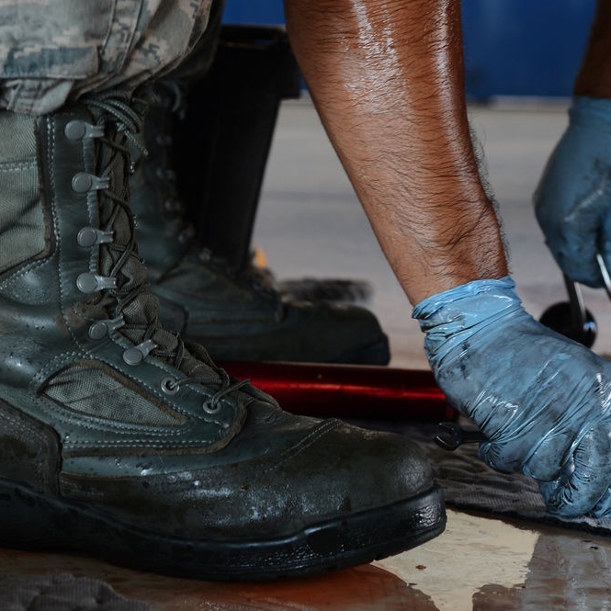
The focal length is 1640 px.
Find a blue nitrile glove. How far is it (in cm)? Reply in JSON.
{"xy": [534, 396], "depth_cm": 98.8}
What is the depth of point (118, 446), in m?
0.95
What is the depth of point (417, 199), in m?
1.01
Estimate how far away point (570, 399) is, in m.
0.98
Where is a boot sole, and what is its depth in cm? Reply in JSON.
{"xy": [160, 549], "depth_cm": 93.6}
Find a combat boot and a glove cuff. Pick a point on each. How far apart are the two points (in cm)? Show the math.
Combat boot: at (123, 390), depth ≈ 95.8 cm
Glove cuff: at (468, 304), depth ≈ 101.0 cm
Difference in the image plane ≈ 21.2 cm
Depth difference = 101.0 - 95.8 = 5.2 cm
Distance = √(difference in the image plane² + depth difference²) = √(21.2² + 5.2²) = 21.8 cm
